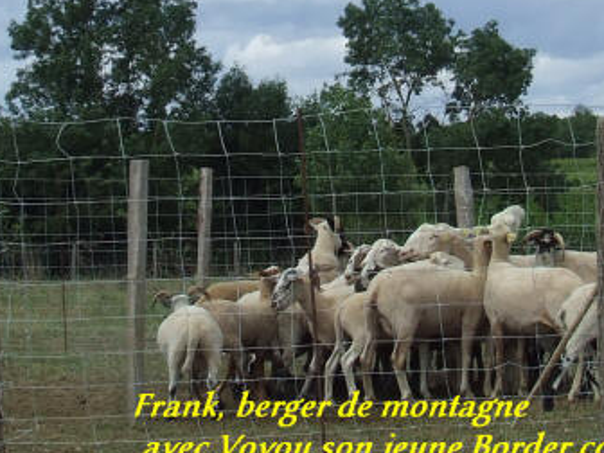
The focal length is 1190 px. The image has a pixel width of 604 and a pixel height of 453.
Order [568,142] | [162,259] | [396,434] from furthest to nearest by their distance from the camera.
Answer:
[162,259] → [396,434] → [568,142]

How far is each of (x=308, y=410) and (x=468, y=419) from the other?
1582mm

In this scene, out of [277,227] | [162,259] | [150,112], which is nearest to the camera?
[162,259]

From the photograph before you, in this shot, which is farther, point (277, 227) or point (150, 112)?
point (150, 112)

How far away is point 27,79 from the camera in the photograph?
37.1 metres

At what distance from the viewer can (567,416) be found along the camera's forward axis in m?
9.90

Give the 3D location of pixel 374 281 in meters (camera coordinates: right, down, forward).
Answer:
(0.68, 0.52, 11.25)

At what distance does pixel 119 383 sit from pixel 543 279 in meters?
4.08

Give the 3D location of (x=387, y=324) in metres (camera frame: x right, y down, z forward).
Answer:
(0.81, 0.93, 11.33)

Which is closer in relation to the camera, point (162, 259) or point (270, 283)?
point (270, 283)

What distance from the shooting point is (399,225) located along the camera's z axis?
13.8 metres

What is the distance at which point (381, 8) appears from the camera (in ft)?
157

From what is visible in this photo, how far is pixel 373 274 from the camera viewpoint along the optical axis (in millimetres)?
12421

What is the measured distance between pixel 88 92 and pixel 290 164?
969 cm

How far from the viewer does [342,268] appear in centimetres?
1484

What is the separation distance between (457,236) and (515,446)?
4716mm

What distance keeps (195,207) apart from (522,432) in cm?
1183

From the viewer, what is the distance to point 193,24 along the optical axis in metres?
39.6

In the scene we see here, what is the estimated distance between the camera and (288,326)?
39.4 ft

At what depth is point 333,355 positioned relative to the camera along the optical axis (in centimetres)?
1169

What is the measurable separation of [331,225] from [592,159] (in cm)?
777

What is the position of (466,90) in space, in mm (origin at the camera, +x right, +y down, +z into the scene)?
(5739, -4738, 41927)

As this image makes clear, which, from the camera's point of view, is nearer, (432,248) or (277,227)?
(432,248)
